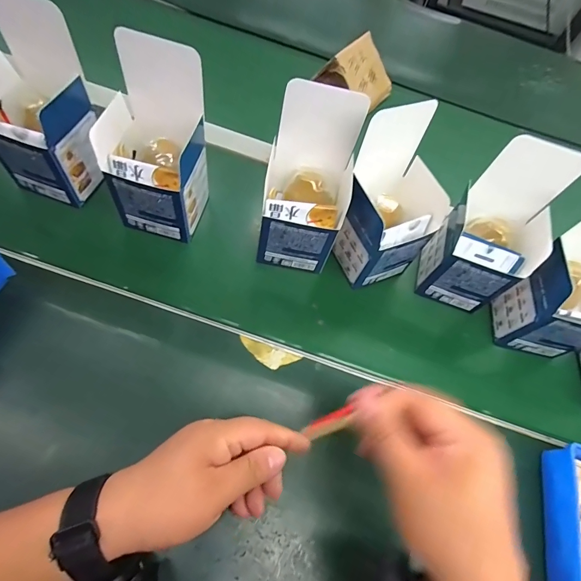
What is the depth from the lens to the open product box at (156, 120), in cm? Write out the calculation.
Opposite edges: (143, 33), (153, 234)
Physical span across the line of sight ≈ 21.3 cm
Apparent span = √((153 − 143)² + (234 − 33)²) = 201 px
Focal length ≈ 350 px
Distance = focal length × physical span ÷ apparent span = 350 × 21.3 ÷ 201 = 37.1 cm
